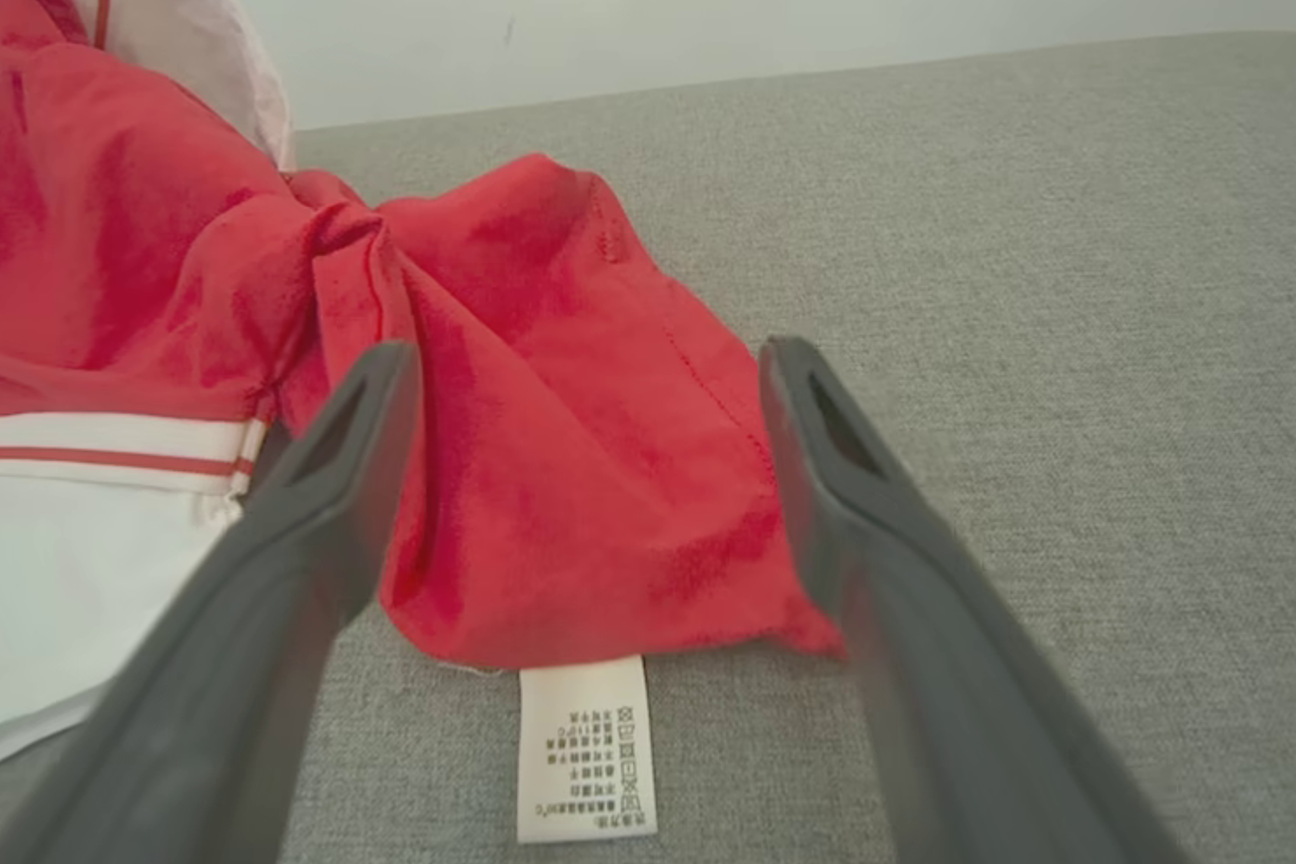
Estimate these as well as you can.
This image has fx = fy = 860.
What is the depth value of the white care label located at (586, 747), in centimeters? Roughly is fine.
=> Roughly 17 centimeters from the viewpoint.
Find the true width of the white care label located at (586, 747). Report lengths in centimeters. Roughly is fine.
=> Just about 3 centimeters.
